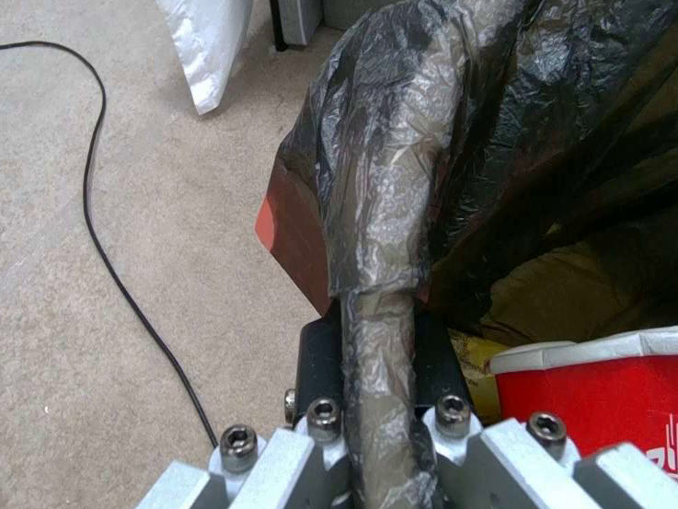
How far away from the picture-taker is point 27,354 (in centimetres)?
58.3

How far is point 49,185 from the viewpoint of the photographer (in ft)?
2.483

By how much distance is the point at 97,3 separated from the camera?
1102mm

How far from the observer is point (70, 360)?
1.892ft

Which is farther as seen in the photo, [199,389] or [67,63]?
[67,63]

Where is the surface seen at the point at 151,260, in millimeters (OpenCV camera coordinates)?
(-281, 7, 660)

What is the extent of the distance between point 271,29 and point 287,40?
0.076 meters

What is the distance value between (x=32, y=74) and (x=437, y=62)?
109.7cm

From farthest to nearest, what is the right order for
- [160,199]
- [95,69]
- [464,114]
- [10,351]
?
1. [95,69]
2. [160,199]
3. [10,351]
4. [464,114]

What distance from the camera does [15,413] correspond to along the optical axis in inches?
21.22

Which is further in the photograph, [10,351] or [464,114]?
[10,351]

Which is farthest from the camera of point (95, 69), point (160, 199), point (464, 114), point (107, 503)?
point (95, 69)

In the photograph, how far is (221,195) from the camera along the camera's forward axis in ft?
2.378

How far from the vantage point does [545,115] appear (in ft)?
0.467

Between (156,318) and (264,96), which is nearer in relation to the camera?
(156,318)

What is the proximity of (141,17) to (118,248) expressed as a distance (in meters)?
0.571

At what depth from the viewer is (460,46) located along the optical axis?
0.431ft

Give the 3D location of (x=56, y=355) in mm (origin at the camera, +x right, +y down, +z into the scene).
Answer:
(-377, 101, 581)

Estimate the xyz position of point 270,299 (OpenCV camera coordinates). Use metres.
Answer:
(-0.095, 0.047, 0.616)

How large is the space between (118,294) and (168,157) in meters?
0.227

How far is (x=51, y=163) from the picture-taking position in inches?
31.08

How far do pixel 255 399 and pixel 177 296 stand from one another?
176 millimetres

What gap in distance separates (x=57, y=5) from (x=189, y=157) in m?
0.654
